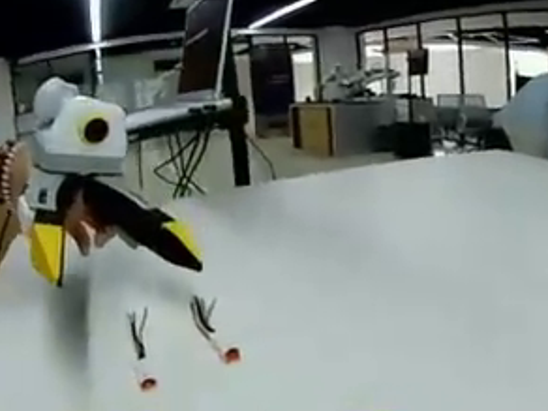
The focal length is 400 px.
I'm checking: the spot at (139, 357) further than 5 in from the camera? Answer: Yep
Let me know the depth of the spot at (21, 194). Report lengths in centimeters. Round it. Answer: 31 cm
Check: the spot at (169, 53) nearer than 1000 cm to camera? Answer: Yep
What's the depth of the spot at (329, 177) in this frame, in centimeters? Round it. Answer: 74 cm
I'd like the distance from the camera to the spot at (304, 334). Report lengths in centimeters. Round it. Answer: 26 cm
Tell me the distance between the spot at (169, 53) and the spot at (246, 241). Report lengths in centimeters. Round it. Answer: 586 cm
